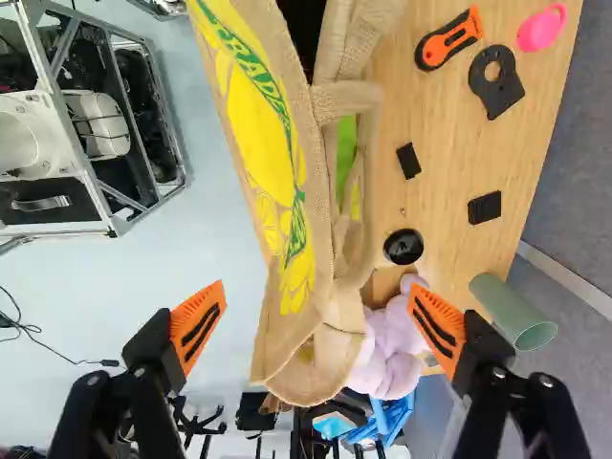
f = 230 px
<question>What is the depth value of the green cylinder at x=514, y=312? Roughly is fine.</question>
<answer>47 centimeters</answer>
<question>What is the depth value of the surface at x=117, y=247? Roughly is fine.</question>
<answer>125 centimeters</answer>
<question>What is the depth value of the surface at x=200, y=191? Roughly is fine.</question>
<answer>113 centimeters</answer>
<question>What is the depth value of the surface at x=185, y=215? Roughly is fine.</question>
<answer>118 centimeters</answer>
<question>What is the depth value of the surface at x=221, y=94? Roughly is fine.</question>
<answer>34 centimeters</answer>
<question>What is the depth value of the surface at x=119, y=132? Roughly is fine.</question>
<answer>69 centimeters</answer>
